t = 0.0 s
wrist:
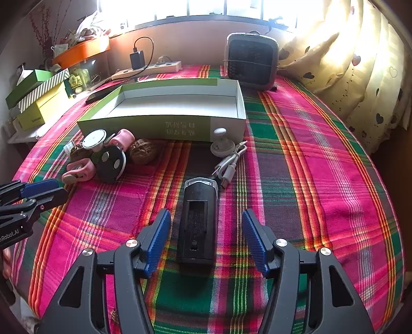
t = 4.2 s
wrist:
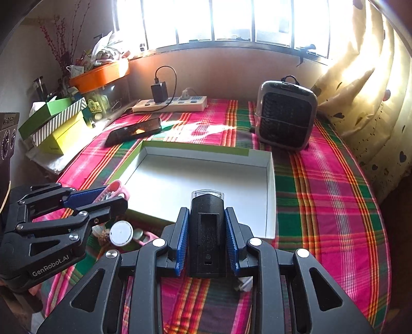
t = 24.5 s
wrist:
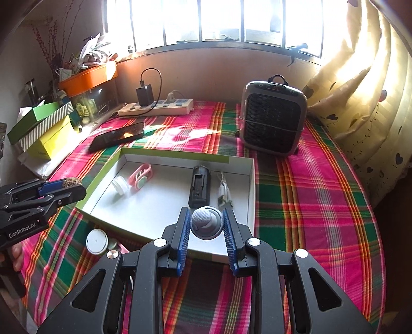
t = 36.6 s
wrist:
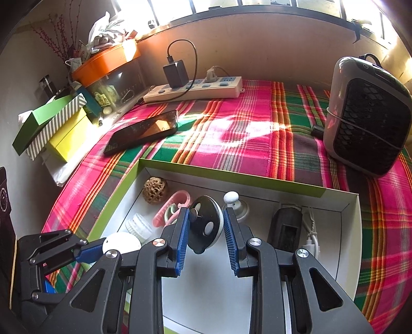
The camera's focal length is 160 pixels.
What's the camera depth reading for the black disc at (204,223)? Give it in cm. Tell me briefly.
Looks like 11 cm.

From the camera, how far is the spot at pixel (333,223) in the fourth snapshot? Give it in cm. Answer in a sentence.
I'd estimate 11 cm.

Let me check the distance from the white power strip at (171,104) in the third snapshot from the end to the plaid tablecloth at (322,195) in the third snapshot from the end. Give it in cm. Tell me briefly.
Somewhere around 46 cm.

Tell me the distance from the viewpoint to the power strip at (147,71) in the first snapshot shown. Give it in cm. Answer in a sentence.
The depth is 42 cm.

